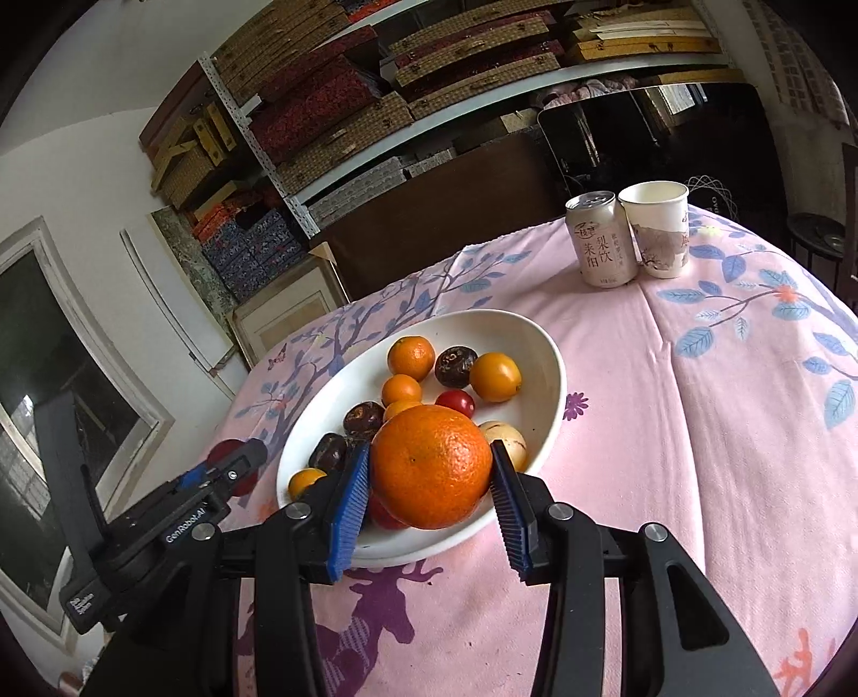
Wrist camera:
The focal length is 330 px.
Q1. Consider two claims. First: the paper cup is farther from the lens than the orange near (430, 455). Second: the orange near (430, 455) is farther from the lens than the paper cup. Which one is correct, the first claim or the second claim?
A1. the first claim

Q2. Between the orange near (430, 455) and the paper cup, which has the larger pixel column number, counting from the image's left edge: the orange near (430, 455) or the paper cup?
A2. the paper cup

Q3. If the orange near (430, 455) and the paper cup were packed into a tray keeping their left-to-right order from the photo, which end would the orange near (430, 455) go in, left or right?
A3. left

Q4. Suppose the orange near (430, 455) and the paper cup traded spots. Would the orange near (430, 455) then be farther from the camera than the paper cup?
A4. yes

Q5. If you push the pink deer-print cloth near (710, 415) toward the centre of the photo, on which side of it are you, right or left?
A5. right

